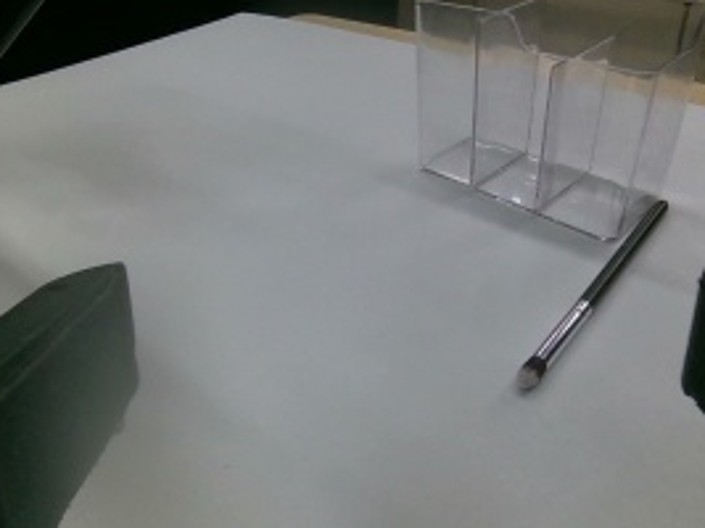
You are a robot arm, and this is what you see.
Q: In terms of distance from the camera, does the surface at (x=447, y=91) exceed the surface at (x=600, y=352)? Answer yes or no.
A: yes
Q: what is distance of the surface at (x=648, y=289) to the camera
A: 0.249 meters
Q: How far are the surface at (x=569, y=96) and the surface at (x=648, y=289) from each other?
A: 0.092 meters
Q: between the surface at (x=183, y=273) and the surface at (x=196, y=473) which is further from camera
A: the surface at (x=183, y=273)
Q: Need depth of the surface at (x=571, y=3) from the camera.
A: 0.288 meters
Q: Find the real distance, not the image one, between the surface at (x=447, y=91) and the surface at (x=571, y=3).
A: 0.076 meters
